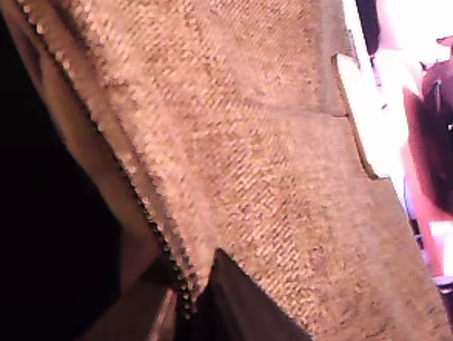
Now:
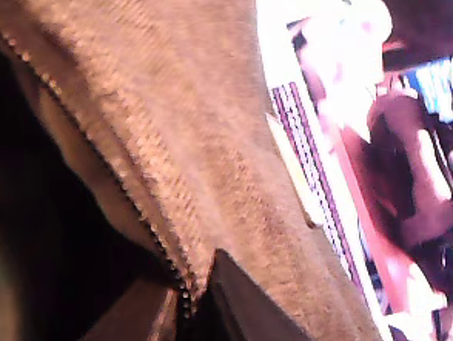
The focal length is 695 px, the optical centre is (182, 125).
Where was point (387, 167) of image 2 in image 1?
[440, 135]
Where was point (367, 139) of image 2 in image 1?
[421, 104]
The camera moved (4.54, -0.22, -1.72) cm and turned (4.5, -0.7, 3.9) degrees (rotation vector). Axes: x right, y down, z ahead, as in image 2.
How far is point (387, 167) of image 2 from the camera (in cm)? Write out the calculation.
Same point in image 1: (440, 135)
Lens distortion: small
Without the rotation = (440, 135) rotated by (-4.5, 0.7, -3.9) degrees = (453, 172)
Parallax in x = 453 - 387 = 66 px
Pixels from centre = 453 - 182 = 271 px
Depth = (focal length · move right - pixels from centre · move ahead) / parallax = (695 · 4.54 - 271 · (-1.72)) / 66 = (3155.3 - (-466.12)) / 66 = 3621.42 / 66 = 54.9 cm
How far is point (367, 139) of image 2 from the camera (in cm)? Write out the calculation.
Same point in image 1: (421, 104)
Lens distortion: small
Without the rotation = (421, 104) rotated by (-4.5, 0.7, -3.9) degrees = (430, 142)
Parallax in x = 430 - 367 = 63 px
Pixels from centre = 430 - 182 = 248 px
Depth = (focal length · move right - pixels from centre · move ahead) / parallax = (695 · 4.54 - 248 · (-1.72)) / 63 = (3155.3 - (-426.56)) / 63 = 3581.86 / 63 = 56.9 cm
